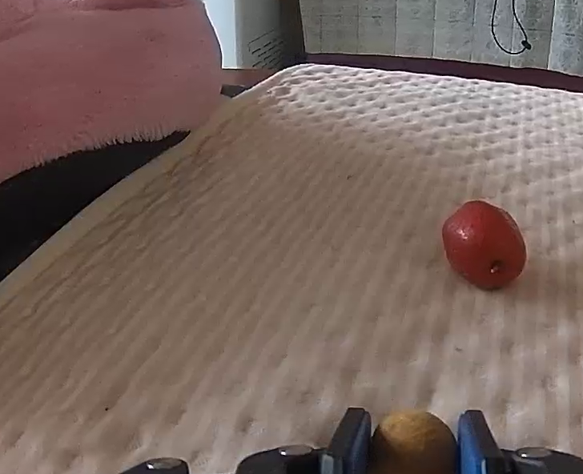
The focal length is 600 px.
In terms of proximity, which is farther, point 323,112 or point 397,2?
point 397,2

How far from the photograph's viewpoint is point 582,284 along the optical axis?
0.751ft

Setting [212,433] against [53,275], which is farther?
[53,275]

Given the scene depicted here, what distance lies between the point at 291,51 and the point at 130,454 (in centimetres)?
200.8

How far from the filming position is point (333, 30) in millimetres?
1786

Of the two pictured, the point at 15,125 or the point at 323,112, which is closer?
the point at 15,125

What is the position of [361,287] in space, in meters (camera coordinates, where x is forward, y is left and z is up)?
(0.237, -0.028, -0.020)

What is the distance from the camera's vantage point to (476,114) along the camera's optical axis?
42.1 centimetres

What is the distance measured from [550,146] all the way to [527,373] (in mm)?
226

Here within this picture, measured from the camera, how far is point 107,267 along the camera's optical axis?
0.26m

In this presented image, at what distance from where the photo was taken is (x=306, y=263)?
9.98 inches

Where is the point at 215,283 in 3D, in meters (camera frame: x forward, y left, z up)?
(0.244, 0.032, -0.019)

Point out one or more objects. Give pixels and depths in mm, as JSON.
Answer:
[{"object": "red fruit", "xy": [483, 246], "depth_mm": 222}, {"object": "small brown fruit", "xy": [414, 451], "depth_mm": 138}, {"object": "quilted cream cloth", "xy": [273, 230], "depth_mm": 279}, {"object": "pink plush toy", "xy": [41, 54], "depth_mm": 274}]

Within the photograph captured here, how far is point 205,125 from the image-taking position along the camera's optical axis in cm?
40.3

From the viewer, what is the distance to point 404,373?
19.1cm

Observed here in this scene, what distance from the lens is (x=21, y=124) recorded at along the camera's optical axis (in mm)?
261

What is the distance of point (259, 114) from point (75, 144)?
176mm

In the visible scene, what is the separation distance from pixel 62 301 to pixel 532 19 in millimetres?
1643
